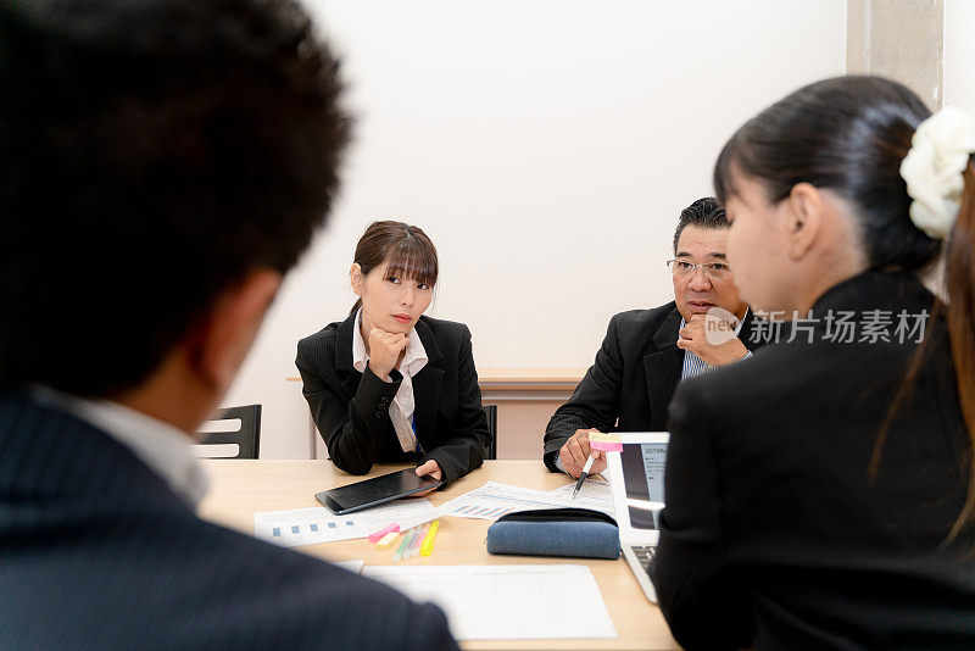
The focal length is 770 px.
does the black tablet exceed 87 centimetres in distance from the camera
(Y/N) Y
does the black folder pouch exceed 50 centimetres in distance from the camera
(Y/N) Y
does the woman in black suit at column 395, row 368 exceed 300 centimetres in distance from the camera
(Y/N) N
